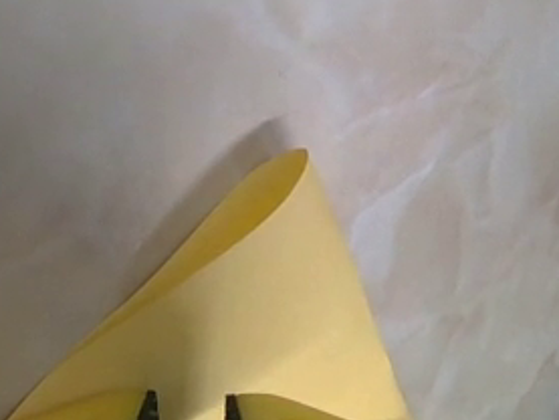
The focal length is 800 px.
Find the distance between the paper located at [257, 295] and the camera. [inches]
about 3.9 in
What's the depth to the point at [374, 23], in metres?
about 0.108 m
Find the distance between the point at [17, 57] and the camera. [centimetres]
about 7.0 cm
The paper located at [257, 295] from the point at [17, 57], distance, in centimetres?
about 4.4 cm
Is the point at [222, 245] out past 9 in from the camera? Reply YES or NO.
NO
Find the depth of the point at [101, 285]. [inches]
about 3.4 in
